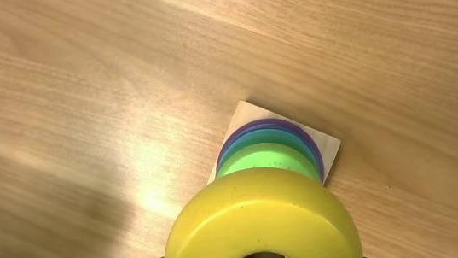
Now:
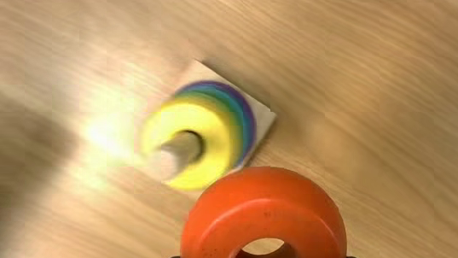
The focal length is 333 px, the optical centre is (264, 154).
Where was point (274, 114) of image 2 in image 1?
[337, 141]
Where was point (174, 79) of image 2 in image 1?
[222, 126]
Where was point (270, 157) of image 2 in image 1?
[340, 188]
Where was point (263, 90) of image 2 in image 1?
[320, 116]
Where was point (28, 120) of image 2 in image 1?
[82, 197]
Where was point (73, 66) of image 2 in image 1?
[117, 133]
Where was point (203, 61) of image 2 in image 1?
[248, 99]
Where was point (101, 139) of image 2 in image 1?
[157, 204]
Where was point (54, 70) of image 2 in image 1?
[99, 142]
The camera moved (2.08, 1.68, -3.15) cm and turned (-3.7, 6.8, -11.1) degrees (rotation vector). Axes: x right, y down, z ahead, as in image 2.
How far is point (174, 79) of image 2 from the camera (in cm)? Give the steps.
Match in image 1: (222, 126)
Lens distortion: small
With the camera's turn undone = (222, 126) rotated by (3.7, -6.8, 11.1) degrees = (189, 92)
Parallax in x = 189 − 174 = 15 px
Pixels from centre = 189 − 264 = -75 px
Depth = (focal length × move right − pixels from centre × move ahead) / parallax = (333 × 2.08 − (-75) × (-3.15)) / 15 = (692.64 − 236.25) / 15 = 456.39 / 15 = 30.4 cm
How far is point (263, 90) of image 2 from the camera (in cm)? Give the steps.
Match in image 1: (320, 116)
Lens distortion: small
With the camera's turn undone = (320, 116) rotated by (3.7, -6.8, 11.1) degrees = (289, 103)
Parallax in x = 289 − 263 = 26 px
Pixels from centre = 289 − 264 = 25 px
Depth = (focal length × move right − pixels from centre × move ahead) / parallax = (333 × 2.08 − 25 × (-3.15)) / 26 = (692.64 − (-78.75)) / 26 = 771.39 / 26 = 29.7 cm
